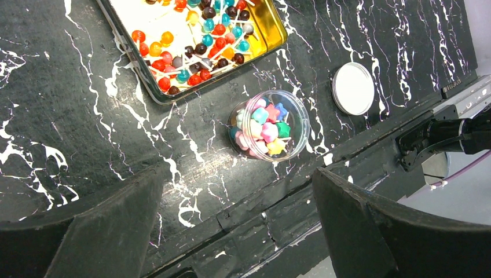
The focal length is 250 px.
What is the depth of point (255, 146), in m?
0.29
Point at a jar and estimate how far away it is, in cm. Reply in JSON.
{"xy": [268, 120], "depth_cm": 31.1}
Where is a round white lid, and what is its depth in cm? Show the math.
Position in the image: (353, 87)
Opposite edges: (353, 62), (353, 114)
Span in pixels = 114 − 62 = 52 px
Actual span ≈ 8.6 cm
Depth = focal length × actual span / span in pixels = 250 × 8.6 / 52 = 41.3 cm
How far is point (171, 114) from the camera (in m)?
0.29
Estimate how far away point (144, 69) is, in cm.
24.0
